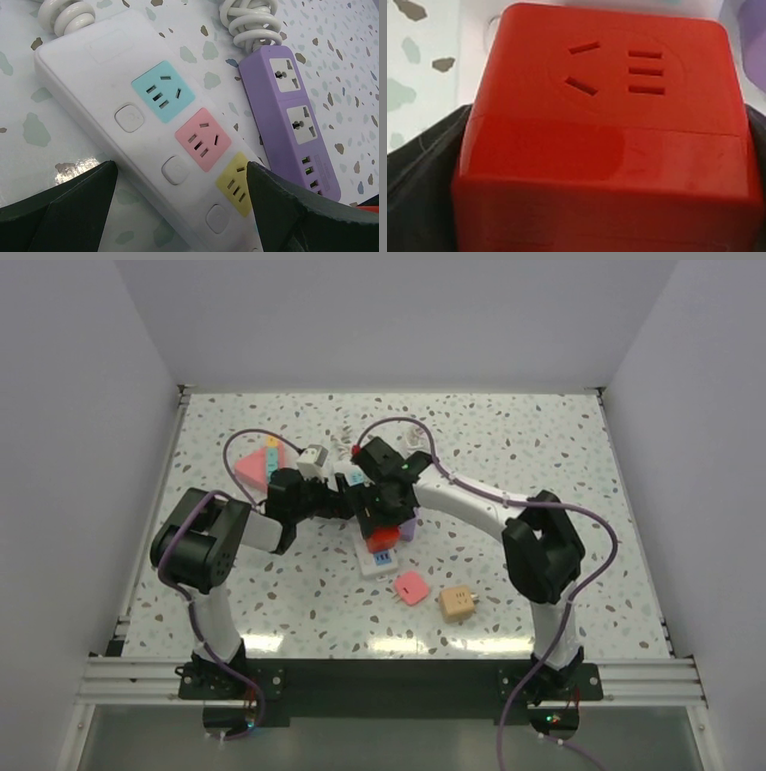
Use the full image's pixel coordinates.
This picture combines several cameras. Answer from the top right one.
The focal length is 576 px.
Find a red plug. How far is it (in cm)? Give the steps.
Position in the image: (608, 114)
Opposite edges: (457, 166), (760, 192)
Apparent span = sqrt((760 - 457)^2 + (192 - 166)^2) = 304 px
Real span ≈ 5.7 cm
Depth = focal length * real span / apparent span = 576 * 5.7 / 304 = 10.8 cm
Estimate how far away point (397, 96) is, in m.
0.237
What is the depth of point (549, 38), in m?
0.137
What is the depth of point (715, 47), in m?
0.141
